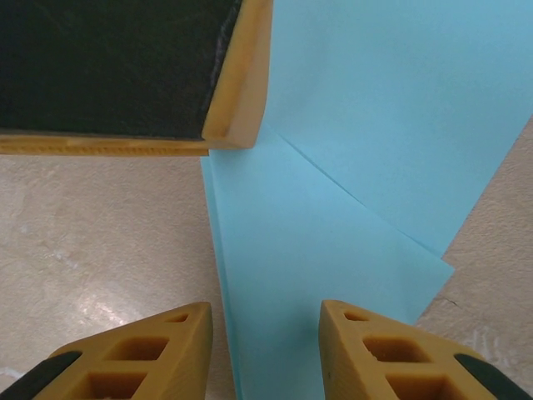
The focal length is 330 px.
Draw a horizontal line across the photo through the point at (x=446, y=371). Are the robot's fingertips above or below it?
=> above
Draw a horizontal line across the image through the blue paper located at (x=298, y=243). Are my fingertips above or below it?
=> below
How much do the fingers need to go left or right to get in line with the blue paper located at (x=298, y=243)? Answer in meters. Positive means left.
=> -0.010
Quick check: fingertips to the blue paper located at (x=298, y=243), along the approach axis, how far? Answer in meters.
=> 0.021
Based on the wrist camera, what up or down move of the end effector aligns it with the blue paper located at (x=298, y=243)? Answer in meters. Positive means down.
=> -0.010
